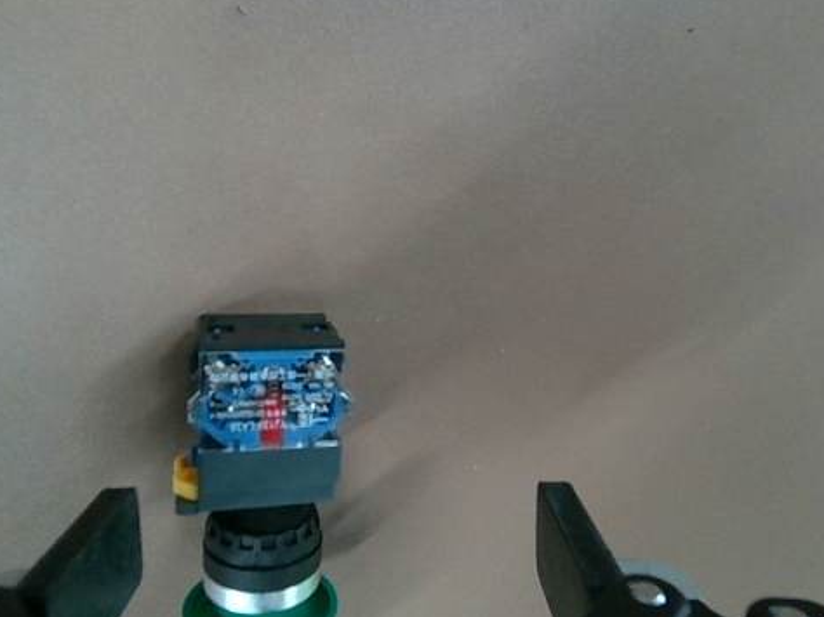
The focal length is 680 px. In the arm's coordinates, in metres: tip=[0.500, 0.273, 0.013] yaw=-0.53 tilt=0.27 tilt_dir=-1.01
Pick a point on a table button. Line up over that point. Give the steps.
Table button: pixel (266, 430)
Going straight down, the gripper lands at: (328, 454)
Gap right in the picture ≈ -0.017 m
Gap up in the picture ≈ 0.023 m
Picture right, in the arm's axes = (cos(yaw), sin(yaw)) = (cos(-0.53), sin(-0.53)) = (0.863, -0.506)
Picture up, in the arm's axes = (-sin(yaw), cos(yaw)) = (0.506, 0.863)
Move = gap right × picture right + gap up × picture up = -0.017 × (0.863, -0.506) + 0.023 × (0.506, 0.863) = (-0.003, 0.028) m
Target = tip + move = (0.500, 0.273) + (-0.003, 0.028) = (0.497, 0.301) m
Distance to move = √((-0.003)² + 0.028²) = 0.028 m
Lined up already (within 0.02 m)? 0.028 ≥ 0.02, so no
